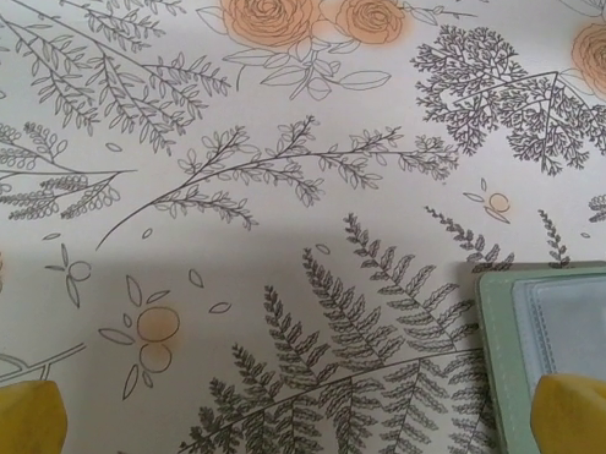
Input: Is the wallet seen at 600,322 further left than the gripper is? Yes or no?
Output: no
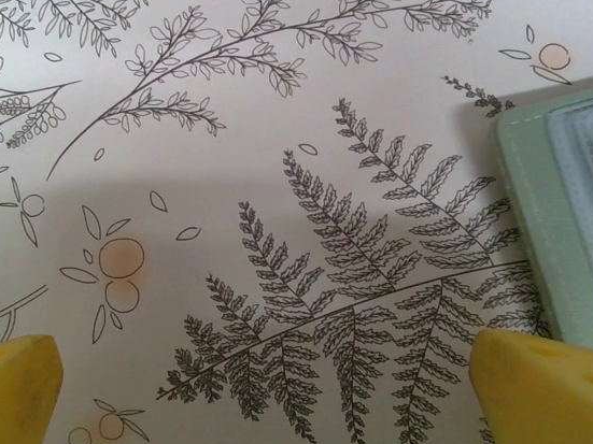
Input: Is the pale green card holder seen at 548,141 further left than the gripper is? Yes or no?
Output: no
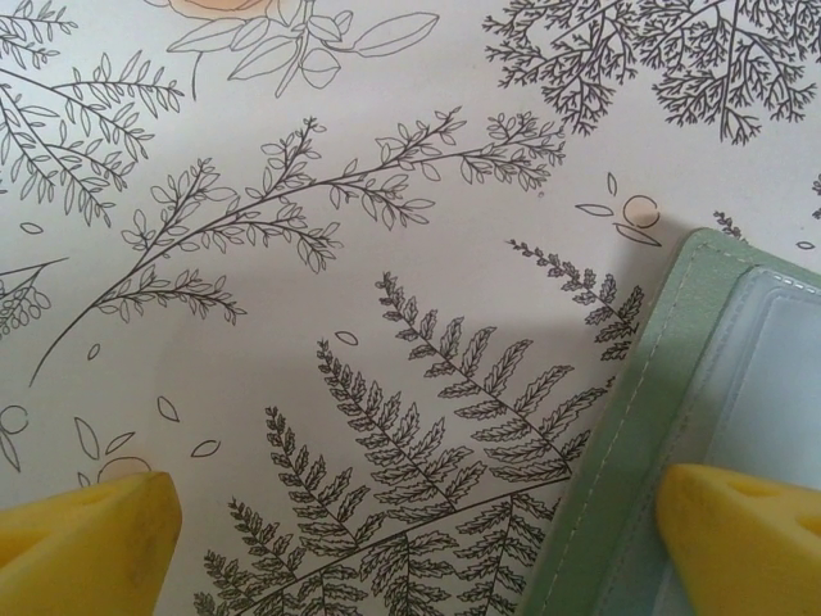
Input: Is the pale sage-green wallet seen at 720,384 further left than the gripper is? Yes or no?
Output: no
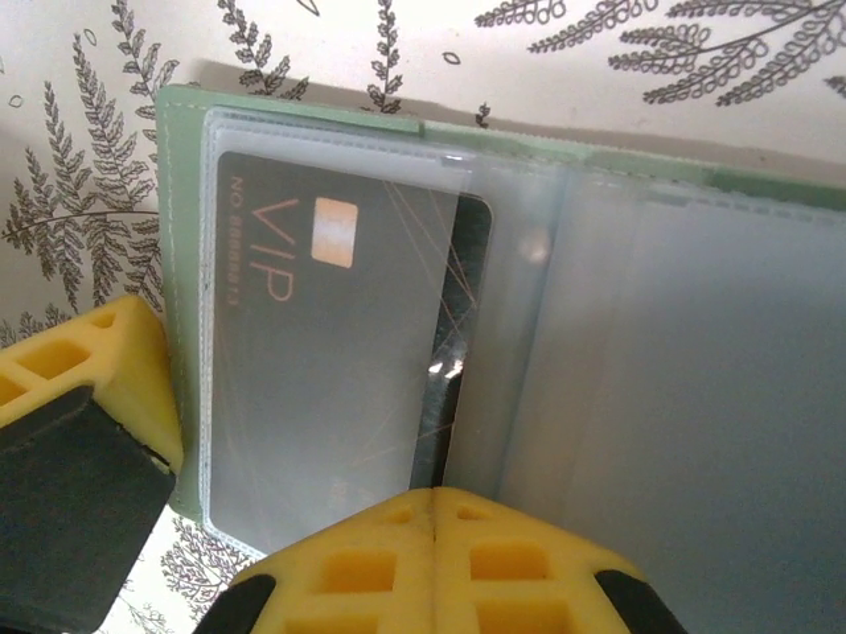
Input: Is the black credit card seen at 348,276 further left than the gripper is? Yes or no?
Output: yes
